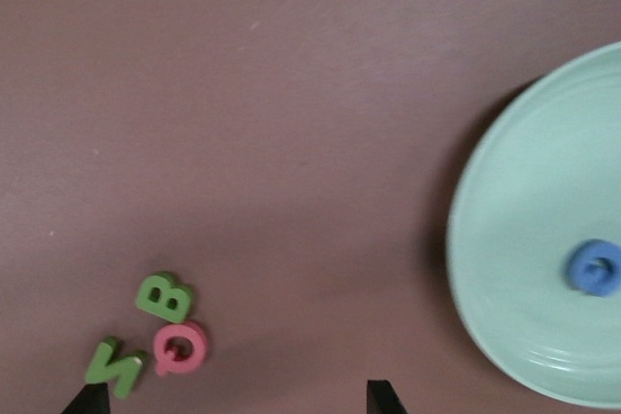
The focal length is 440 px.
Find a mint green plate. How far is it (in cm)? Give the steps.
Pixel: (540, 189)
Edges: (536, 83), (536, 389)
Apparent size = 389 - 83 = 306 px
Actual size ~ 16.6 cm
Distance = focal length * actual size / apparent size = 440 * 16.6 / 306 = 23.9 cm
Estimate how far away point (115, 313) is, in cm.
27.4
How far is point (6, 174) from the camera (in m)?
0.26
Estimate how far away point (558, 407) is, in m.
0.27
